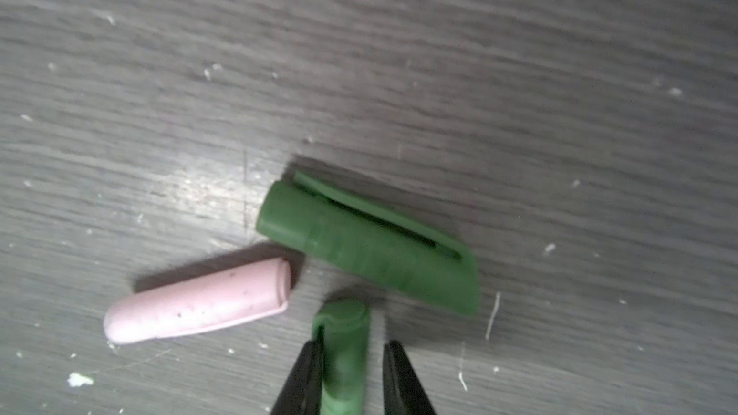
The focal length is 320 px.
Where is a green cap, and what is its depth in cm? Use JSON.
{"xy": [322, 221], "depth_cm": 7.7}
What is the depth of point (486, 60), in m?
0.069
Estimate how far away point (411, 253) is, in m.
0.078
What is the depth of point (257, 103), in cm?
7.7
